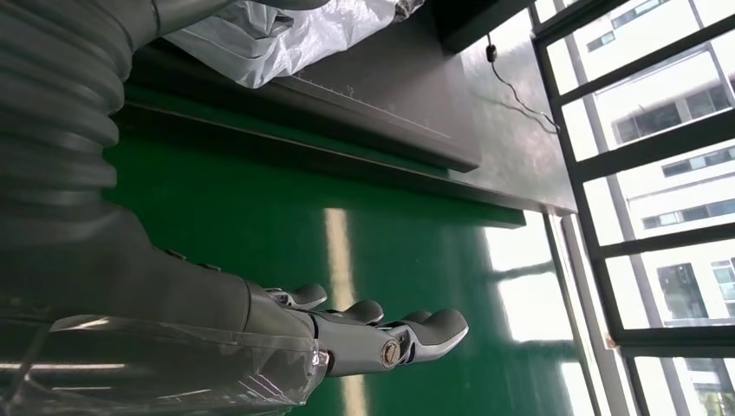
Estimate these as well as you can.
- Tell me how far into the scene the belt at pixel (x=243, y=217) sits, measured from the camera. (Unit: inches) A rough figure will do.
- Approx. 13in
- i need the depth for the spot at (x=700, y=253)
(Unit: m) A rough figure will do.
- Approx. 2.17m
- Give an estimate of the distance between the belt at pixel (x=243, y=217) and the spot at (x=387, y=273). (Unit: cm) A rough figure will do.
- Approx. 18cm
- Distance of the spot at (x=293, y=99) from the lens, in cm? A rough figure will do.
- Approx. 28cm
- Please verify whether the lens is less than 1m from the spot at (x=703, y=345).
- No
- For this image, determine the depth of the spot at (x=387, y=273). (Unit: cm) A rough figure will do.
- Approx. 43cm
